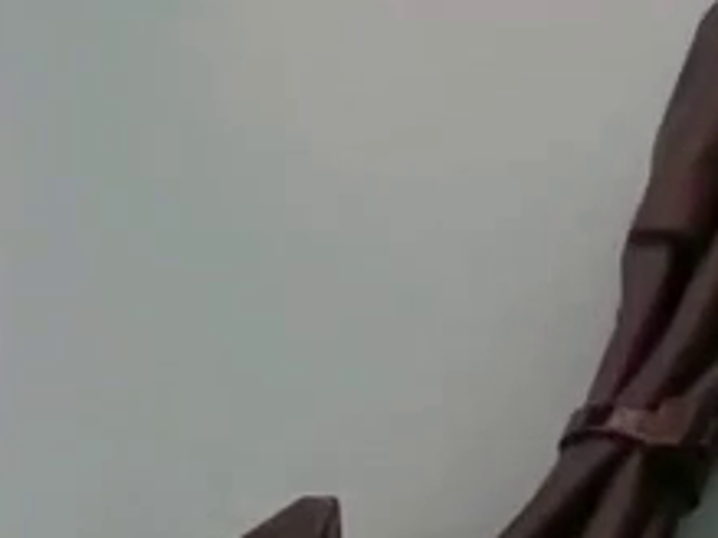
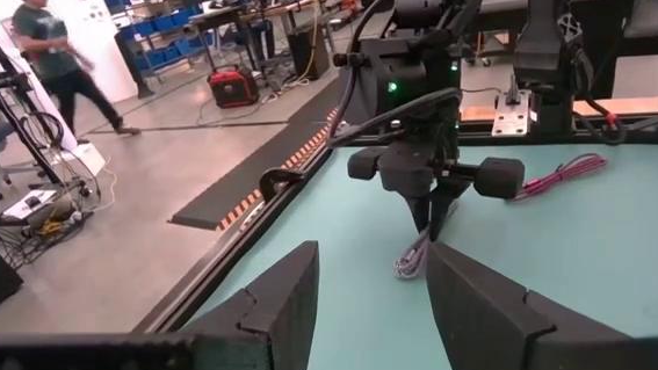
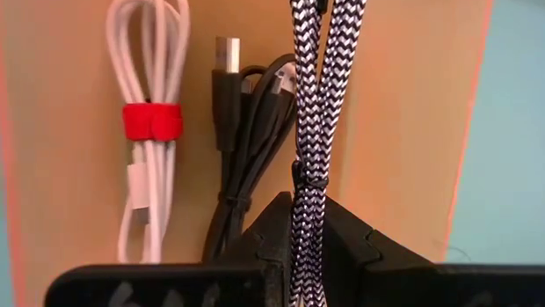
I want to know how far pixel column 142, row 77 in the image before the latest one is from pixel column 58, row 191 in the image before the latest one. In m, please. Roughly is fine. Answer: 3.09 m
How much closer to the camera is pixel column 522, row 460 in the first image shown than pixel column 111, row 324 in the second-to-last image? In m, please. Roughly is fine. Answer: 1.62 m
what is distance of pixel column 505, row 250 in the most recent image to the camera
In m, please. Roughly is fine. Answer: 0.20 m
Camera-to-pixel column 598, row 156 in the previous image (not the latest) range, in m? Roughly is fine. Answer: 0.49 m
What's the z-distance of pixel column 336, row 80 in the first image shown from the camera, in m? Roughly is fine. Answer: 0.17 m
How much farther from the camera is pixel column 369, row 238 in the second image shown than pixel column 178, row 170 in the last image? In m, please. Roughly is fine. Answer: 0.34 m
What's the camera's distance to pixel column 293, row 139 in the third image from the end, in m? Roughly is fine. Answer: 0.16 m
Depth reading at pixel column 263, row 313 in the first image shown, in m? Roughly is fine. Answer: 0.14 m
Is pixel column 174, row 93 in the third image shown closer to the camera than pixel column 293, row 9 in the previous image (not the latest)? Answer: yes
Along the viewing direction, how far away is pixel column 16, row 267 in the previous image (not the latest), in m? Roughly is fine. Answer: 2.43 m
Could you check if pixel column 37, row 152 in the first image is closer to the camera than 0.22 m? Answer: yes
